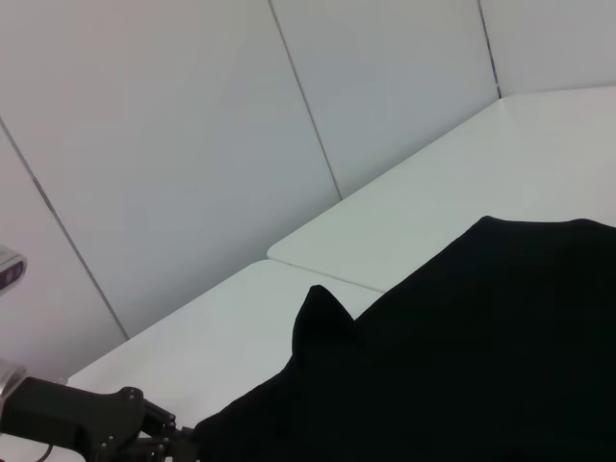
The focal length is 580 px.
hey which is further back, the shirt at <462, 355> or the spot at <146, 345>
The spot at <146, 345> is the farther one.

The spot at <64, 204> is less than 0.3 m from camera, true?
no

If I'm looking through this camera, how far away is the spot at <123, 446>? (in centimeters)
That's 42.8 cm.

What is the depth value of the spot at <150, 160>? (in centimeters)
Depth: 77.8 cm.

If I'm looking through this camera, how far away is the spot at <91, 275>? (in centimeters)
Close to 76.6 cm.

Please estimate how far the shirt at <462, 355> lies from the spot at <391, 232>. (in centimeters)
My estimate is 28.7 cm.

